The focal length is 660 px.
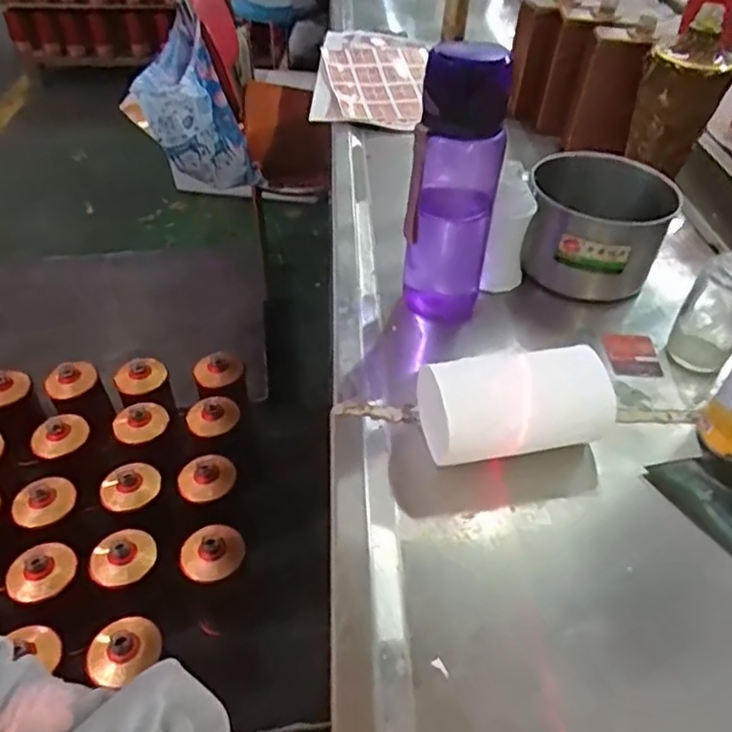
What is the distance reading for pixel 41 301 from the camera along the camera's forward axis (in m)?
1.62

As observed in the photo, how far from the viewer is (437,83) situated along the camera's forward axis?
484 mm

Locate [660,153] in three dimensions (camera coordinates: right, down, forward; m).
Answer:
(0.341, -0.246, 0.758)

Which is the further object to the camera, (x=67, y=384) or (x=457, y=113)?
(x=67, y=384)

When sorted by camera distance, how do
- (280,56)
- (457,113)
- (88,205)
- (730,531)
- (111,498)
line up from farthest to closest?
1. (280,56)
2. (88,205)
3. (111,498)
4. (457,113)
5. (730,531)

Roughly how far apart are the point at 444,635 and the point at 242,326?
3.463 ft

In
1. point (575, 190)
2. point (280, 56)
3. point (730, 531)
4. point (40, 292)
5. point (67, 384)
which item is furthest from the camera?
point (280, 56)

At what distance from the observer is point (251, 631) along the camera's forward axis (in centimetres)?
97.4

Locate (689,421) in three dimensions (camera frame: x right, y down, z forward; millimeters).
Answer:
(261, 45, 529)

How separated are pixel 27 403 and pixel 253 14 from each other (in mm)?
1516

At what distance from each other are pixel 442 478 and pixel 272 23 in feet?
7.14

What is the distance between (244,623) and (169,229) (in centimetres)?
145.5

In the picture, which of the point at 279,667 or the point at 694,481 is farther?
the point at 279,667

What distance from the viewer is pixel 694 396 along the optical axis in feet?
1.87

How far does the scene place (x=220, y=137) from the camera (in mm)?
1210

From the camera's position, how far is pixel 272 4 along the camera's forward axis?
2.12 metres

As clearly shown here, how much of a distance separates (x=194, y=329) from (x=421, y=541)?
1.06 m

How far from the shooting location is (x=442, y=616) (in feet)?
1.74

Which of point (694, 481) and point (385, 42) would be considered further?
point (385, 42)

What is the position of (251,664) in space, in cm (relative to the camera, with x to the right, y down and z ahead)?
(-16.8, 43.8, 96.1)

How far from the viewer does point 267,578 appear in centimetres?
99.8

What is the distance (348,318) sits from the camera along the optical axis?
60.0 centimetres

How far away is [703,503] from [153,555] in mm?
702
